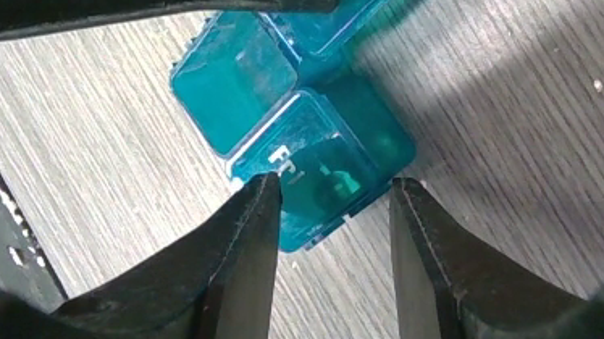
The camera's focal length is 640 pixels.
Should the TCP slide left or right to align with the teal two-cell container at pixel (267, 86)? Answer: left
